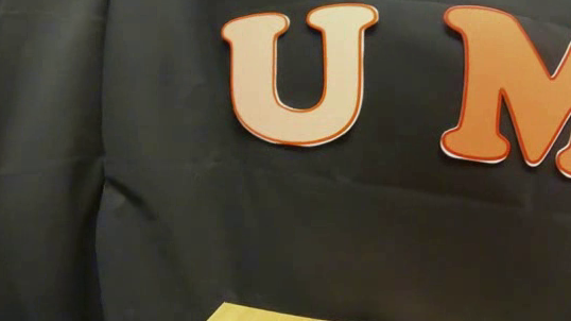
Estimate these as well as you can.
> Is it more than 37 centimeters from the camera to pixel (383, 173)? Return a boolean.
true
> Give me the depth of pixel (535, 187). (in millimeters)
Looks like 490 millimeters.
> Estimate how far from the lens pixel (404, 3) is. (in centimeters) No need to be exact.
Pixel (404, 3) sits about 51 centimeters away.
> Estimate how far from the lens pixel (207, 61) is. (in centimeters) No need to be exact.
Estimated at 65 centimeters.
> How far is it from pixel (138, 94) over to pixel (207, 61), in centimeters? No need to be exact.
Estimated: 18 centimeters.
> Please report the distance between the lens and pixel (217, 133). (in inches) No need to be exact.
Maybe 26 inches.
